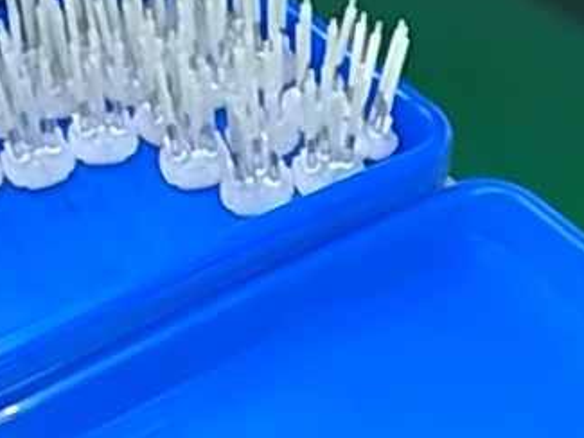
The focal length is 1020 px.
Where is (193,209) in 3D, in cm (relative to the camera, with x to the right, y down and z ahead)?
(-5.1, -0.5, 51.8)

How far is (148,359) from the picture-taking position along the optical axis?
1.460 ft

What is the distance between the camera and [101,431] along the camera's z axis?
0.438 meters

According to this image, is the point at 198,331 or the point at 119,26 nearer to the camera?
the point at 198,331

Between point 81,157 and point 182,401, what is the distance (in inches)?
5.84

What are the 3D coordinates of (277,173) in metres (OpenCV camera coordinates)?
(-0.007, -0.022, 0.506)

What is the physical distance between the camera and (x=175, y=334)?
1.475 ft

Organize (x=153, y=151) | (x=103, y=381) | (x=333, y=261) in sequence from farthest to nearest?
(x=153, y=151)
(x=333, y=261)
(x=103, y=381)

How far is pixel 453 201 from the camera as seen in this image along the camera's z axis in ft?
1.654

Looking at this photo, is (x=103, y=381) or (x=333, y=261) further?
(x=333, y=261)

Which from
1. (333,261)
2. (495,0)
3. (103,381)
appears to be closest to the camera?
(103,381)

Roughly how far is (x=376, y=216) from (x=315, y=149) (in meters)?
0.047

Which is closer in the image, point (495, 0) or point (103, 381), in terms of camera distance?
point (103, 381)

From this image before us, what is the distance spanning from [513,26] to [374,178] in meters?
0.447

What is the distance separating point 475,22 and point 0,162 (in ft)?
1.630

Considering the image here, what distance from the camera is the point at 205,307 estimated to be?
0.459 meters

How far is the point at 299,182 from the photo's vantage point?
1.683 feet

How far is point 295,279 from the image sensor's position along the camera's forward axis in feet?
1.562

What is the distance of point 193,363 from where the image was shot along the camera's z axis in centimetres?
45.4

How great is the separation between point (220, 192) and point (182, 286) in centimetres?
7.6

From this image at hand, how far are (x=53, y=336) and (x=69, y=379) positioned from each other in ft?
0.068

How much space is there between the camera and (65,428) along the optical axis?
1.406ft

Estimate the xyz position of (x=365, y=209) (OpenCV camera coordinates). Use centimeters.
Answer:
(3.5, -0.4, 49.1)
